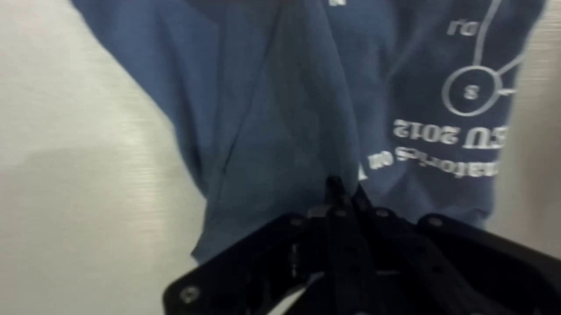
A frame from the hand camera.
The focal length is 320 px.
Q1. I want to know how far the surface at x=385, y=97 is from the camera.
A1. Roughly 19.9 centimeters from the viewpoint.

Q2. Check if the surface at x=270, y=212 is closer to camera than the surface at x=53, y=205. (yes/no)
A2. Yes.

Q3. Relative to the camera, is the shirt seen at x=307, y=110 nearer than the surface at x=485, y=212? (yes/no)
A3. Yes.

Q4. Report the depth value at the surface at x=155, y=243.
A4. Its depth is about 24.8 centimeters.

Q5. what depth is the surface at x=262, y=122 at
A5. The camera is 18.9 centimeters from the surface at x=262, y=122.

Q6. Give me the range from the camera to the surface at x=326, y=152.
A6. About 17.1 centimeters from the camera.

